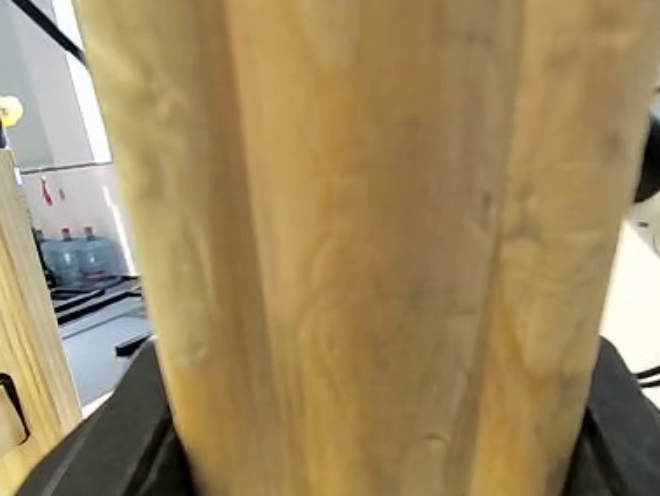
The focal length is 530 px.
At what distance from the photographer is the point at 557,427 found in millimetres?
56

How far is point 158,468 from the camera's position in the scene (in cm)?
5.9

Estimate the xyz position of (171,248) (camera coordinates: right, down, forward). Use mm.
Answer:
(-16, 0, 56)

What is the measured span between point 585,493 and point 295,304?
0.125ft

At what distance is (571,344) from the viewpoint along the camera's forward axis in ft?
0.17

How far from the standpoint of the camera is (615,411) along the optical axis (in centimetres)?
5.8

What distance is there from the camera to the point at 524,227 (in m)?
0.05

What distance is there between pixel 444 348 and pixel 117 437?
3.8 centimetres

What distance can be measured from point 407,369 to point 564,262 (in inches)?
0.76

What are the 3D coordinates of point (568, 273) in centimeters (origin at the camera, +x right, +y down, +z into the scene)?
(2.4, 0.3, 5.1)

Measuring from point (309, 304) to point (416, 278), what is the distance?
0.44 inches

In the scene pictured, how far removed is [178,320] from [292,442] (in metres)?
0.02

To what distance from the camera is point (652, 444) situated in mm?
54

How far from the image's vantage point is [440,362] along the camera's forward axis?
0.176ft

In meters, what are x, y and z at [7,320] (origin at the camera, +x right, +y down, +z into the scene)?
(-0.134, 0.031, 0.240)

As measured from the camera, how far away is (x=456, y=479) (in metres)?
0.06

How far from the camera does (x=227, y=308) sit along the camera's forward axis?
0.184 feet
